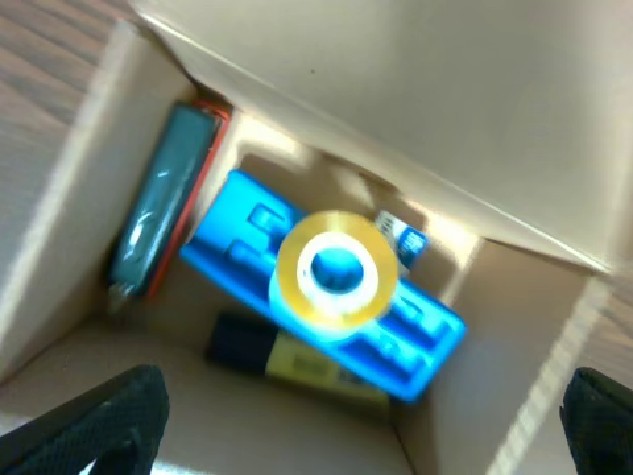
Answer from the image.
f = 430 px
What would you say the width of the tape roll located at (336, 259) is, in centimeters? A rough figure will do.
I'd put it at 5 cm.
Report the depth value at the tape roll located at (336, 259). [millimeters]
The depth is 196 mm.
